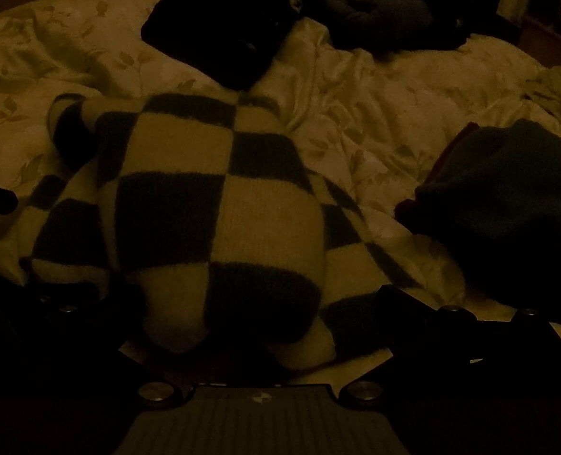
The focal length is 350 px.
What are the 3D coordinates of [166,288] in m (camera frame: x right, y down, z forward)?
(-0.052, 0.028, 0.157)

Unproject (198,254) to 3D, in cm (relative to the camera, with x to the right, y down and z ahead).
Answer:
(-3.7, 1.3, 16.0)

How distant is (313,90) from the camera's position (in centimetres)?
55.4

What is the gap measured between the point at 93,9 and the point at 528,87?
101.7 centimetres

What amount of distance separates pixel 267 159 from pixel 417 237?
0.177m

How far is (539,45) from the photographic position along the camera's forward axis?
1258 mm

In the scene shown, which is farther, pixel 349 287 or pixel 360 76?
pixel 360 76

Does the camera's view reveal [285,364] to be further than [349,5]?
No

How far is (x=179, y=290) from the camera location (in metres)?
0.156

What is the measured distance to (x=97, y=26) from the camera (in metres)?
0.387

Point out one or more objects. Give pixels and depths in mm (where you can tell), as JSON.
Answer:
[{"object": "black garment", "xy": [221, 26], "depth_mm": 459}, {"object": "dark folded garment", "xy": [535, 217]}]

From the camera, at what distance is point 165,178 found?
0.176 metres

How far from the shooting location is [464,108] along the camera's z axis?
64.3 cm

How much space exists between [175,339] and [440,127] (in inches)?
20.77

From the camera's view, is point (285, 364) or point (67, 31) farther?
point (67, 31)

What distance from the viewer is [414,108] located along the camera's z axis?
0.546 meters

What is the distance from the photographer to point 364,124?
0.511 meters

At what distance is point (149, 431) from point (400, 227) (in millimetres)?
308
